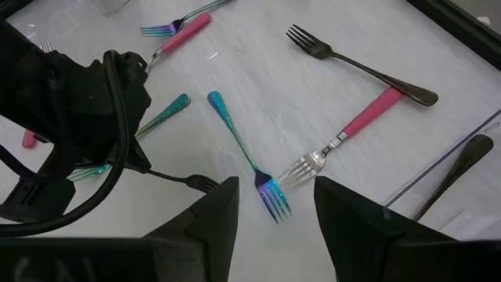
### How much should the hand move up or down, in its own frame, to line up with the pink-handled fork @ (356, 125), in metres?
Shift 0.032 metres down.

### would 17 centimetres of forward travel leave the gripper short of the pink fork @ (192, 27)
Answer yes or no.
yes

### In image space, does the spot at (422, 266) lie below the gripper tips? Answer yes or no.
Yes.

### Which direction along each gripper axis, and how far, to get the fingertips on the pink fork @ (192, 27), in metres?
It's 0.107 metres to the left, 0.086 metres up and 0.349 metres forward.

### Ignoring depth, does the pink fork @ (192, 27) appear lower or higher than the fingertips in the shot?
The pink fork @ (192, 27) is higher in the shot.

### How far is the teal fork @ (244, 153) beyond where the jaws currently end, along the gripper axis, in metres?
That'd be 0.209 metres.

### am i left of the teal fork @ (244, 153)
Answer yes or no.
no

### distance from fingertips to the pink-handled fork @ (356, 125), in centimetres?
23.0 centimetres away.

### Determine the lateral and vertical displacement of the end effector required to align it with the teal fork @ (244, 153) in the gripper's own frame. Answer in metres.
To line the gripper up with the teal fork @ (244, 153) in its own frame, it should move 0.020 metres to the left and 0.073 metres down.

